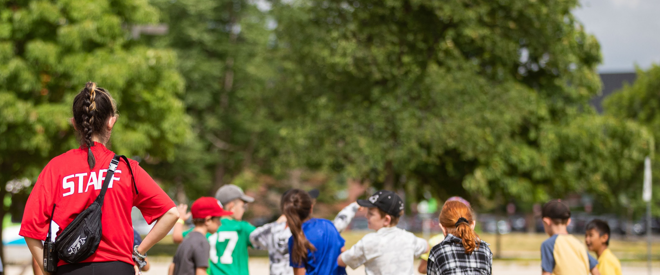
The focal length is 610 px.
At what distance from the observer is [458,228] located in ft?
13.5

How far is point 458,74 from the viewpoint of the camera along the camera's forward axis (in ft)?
46.5

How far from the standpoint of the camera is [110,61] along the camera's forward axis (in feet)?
51.0

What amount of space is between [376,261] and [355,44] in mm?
10433

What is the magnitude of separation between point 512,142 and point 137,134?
381 inches

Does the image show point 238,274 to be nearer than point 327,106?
Yes

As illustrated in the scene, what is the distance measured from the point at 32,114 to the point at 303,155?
21.2ft

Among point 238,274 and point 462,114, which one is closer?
point 238,274

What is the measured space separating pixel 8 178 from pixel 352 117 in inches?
355

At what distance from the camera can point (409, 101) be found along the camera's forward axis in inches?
586

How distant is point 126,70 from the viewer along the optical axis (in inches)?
609

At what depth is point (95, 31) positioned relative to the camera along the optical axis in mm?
15293

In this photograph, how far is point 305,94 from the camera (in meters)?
17.3

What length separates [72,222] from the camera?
2741 millimetres

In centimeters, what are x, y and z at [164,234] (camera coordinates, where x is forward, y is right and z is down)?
(298, -81, 47)

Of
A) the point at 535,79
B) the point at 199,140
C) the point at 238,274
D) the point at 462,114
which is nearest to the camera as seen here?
the point at 238,274

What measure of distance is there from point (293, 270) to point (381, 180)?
11338 mm

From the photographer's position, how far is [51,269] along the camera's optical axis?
274 centimetres

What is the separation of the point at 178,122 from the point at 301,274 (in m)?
13.2

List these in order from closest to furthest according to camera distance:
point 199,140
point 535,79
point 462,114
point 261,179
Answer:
point 462,114 → point 535,79 → point 199,140 → point 261,179

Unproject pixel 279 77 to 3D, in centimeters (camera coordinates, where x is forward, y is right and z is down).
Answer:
(2088, -174, -207)

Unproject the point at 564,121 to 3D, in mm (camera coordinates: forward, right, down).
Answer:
(16161, 6257, -428)
